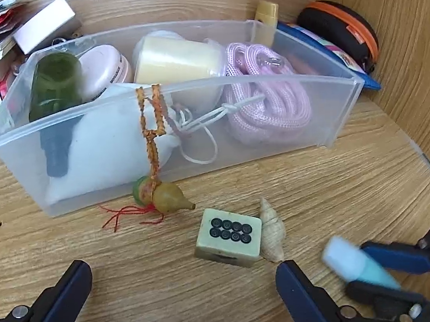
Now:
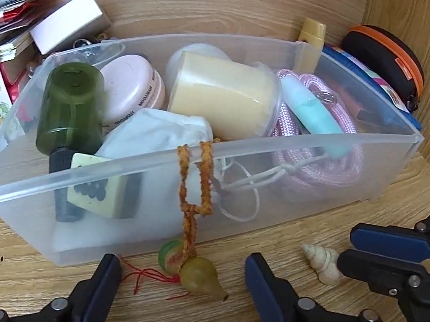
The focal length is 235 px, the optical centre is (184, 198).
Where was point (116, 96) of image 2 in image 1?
[92, 78]
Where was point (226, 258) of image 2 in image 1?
[192, 193]
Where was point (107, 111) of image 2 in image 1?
[85, 90]
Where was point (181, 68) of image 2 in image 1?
[142, 49]
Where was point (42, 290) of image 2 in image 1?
[37, 240]
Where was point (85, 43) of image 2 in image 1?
[61, 41]
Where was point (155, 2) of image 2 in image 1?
[121, 1]
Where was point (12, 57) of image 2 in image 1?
[0, 57]
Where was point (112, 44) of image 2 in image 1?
[85, 40]
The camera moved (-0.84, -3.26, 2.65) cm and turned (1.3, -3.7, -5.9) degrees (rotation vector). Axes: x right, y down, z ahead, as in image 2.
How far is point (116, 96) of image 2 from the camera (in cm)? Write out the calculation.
Same point in image 1: (92, 78)
Lens distortion: too large to triangulate
Depth by eye ≈ 14.5 cm
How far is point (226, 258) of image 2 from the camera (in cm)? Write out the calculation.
Same point in image 1: (192, 193)
Lens distortion: small
With the camera's turn undone = (192, 193) rotated by (-1.3, 3.7, 5.9) degrees = (207, 200)
Shift in y = 200 − 258 = -58 px
Pixels from centre = 200 − 198 = 2 px
Depth = (focal length × move down − pixels from centre × move ahead) / shift = (235 × (-3.26) − 2 × 2.65) / (-58) = (-766.1 − 5.3) / (-58) = -771.4 / (-58) = 13.3 cm
